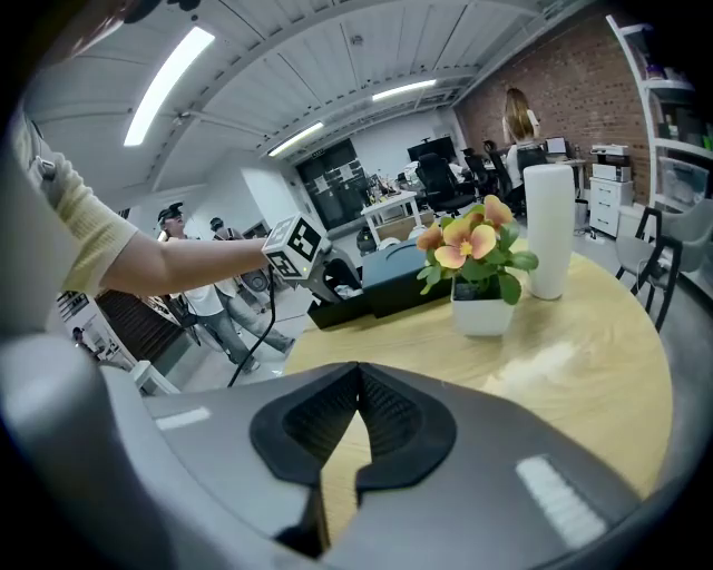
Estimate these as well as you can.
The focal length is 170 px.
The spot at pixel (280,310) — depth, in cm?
236.8 cm
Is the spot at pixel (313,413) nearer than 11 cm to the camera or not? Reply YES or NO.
YES
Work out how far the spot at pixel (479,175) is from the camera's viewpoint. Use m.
2.596 m
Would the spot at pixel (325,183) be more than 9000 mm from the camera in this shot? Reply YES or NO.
NO
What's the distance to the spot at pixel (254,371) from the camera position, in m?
1.434 m
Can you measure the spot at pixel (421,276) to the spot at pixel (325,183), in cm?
504.6 cm
